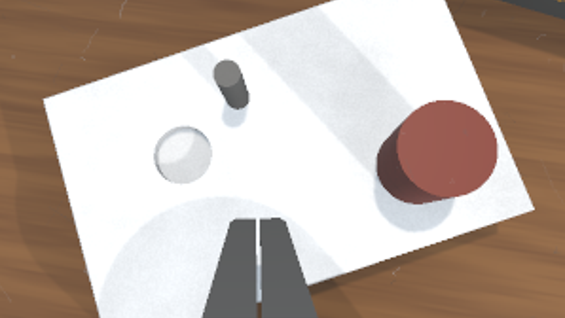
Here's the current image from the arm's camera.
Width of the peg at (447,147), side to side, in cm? Approximately 2.5 cm.
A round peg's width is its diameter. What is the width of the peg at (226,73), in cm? Approximately 0.8 cm.
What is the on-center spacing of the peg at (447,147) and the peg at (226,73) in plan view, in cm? Approximately 6.2 cm.
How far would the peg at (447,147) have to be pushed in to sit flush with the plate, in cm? Approximately 3.5 cm.
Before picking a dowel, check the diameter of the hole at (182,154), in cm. Approximately 2.0 cm.
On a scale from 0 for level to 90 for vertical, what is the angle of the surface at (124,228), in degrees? Approximately 0°.
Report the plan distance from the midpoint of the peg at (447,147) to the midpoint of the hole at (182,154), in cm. Approximately 7.6 cm.
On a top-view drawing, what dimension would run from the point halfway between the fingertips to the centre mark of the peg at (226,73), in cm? Approximately 4.4 cm.
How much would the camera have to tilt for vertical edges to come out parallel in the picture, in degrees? Approximately 82°.
